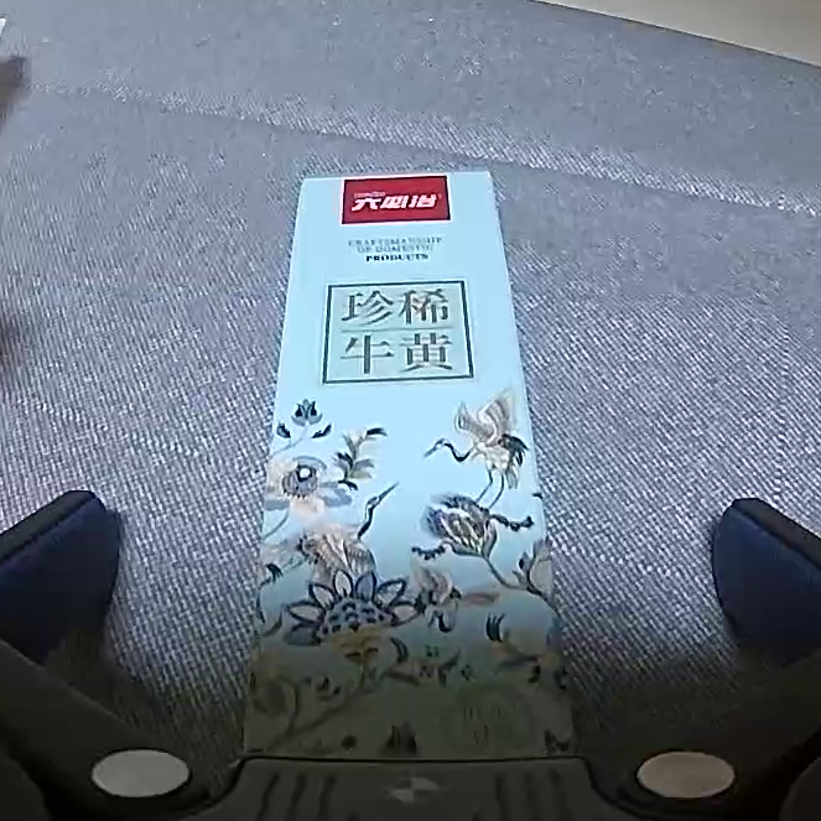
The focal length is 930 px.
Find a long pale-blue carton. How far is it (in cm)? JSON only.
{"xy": [399, 404], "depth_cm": 13.3}
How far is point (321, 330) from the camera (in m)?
0.145
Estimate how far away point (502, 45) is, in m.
0.284
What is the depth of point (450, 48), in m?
0.284
